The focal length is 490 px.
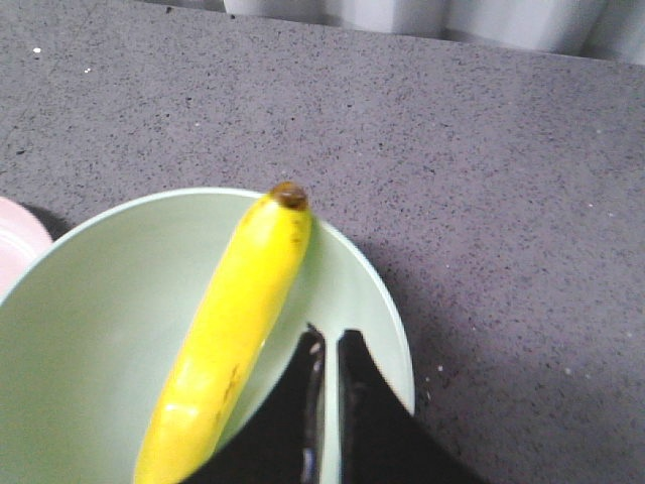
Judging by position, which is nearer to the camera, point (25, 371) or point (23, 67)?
point (25, 371)

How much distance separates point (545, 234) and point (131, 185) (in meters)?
0.30

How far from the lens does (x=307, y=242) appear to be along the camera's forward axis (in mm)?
239

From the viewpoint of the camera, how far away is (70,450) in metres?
0.24

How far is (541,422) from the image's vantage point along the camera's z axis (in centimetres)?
28.2

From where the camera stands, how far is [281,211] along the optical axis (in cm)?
22.4

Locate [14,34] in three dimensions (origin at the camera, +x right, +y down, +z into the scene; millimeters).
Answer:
(-287, -181, 458)

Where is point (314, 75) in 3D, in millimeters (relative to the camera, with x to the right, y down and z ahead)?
(-10, -134, 425)

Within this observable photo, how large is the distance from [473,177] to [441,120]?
59 millimetres

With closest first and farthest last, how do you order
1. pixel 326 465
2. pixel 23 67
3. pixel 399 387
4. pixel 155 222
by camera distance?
pixel 399 387 → pixel 326 465 → pixel 155 222 → pixel 23 67

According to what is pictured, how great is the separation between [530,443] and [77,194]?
1.126 feet

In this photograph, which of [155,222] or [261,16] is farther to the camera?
[261,16]

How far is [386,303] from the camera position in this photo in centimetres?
21.9

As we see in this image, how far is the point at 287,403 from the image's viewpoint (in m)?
0.08

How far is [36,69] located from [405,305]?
0.38m

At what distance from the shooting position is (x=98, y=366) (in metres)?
0.27

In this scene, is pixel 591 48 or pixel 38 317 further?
pixel 591 48

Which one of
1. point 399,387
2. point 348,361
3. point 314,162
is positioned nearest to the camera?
point 348,361

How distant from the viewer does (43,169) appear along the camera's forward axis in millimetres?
378

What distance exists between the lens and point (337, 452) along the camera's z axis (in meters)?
0.10

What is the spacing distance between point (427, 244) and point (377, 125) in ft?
0.37

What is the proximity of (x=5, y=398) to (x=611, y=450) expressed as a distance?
1.019 ft

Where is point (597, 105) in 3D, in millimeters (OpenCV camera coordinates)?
(219, -102, 402)
